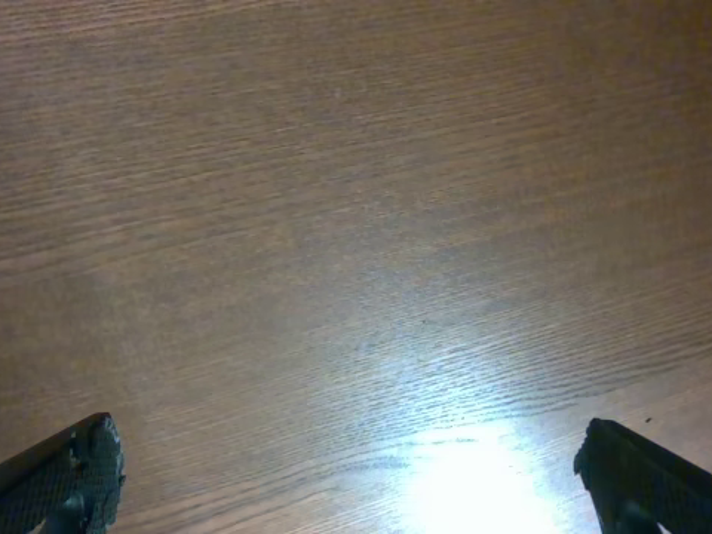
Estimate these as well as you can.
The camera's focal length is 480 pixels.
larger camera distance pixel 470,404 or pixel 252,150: pixel 470,404
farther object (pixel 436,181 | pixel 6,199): pixel 436,181
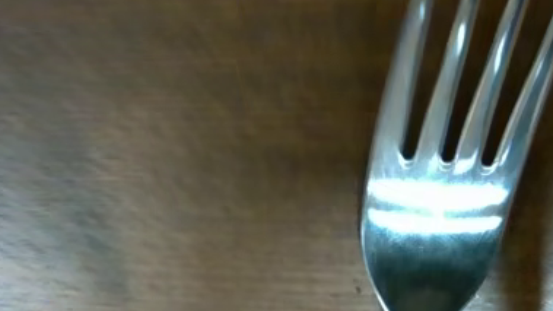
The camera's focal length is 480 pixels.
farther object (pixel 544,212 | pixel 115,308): pixel 115,308
